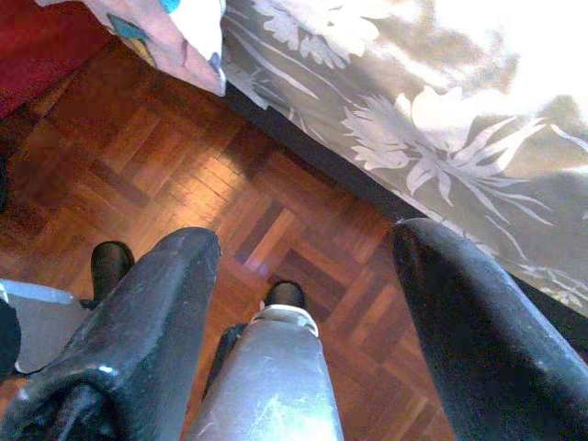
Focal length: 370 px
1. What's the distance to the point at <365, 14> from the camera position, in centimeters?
Close to 25.1 centimeters.
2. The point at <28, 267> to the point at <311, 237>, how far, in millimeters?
That's roughly 523 millimeters.
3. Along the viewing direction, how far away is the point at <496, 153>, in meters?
Around 0.270 meters.
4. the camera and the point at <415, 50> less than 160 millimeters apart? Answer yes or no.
no
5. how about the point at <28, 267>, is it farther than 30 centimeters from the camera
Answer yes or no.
yes
